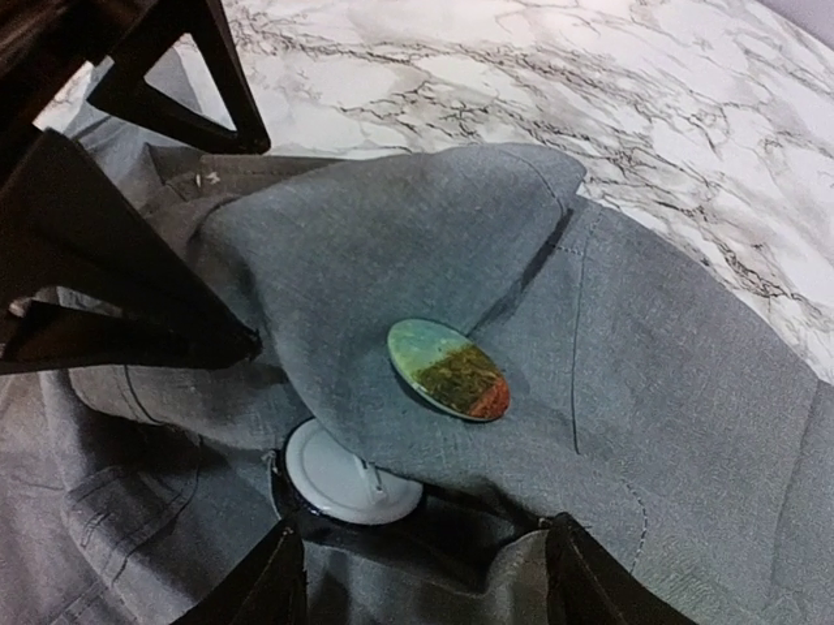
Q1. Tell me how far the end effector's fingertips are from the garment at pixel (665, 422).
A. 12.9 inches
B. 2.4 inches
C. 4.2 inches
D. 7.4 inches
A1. C

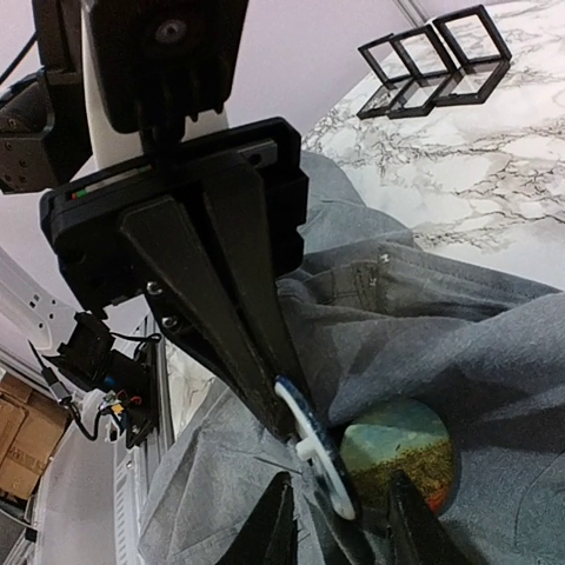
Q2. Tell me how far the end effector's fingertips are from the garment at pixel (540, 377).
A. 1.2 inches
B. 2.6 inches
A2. B

